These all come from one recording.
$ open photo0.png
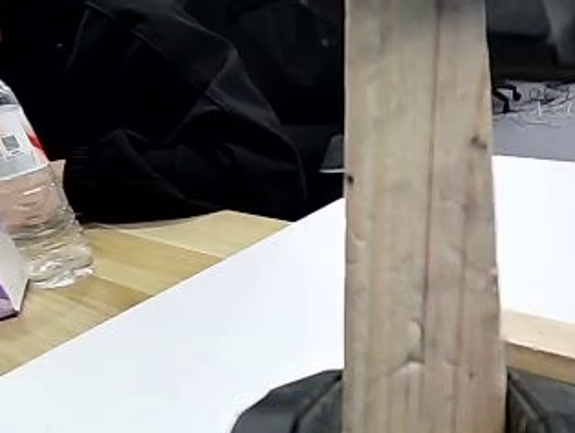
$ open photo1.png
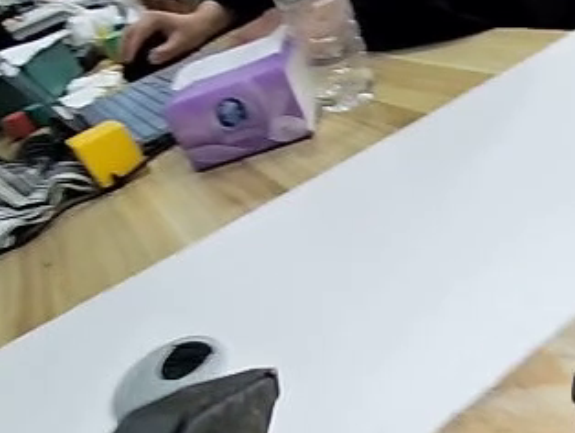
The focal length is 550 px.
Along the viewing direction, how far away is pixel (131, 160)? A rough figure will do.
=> That's 62 cm.
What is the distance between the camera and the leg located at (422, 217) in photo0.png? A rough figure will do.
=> About 10 cm.
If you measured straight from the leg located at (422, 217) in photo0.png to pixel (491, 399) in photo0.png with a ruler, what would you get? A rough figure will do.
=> ~3 cm
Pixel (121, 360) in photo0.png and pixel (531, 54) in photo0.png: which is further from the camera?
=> Pixel (121, 360) in photo0.png is the farther one.
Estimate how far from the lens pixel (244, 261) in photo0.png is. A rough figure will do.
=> Looks like 52 cm.
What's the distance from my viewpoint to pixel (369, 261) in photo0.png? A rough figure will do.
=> Depth: 10 cm.
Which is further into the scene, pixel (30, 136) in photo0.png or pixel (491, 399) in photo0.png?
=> That's pixel (30, 136) in photo0.png.
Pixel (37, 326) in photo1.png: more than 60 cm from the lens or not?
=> Nope.
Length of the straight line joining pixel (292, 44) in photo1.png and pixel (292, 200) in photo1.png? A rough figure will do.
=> 22 cm
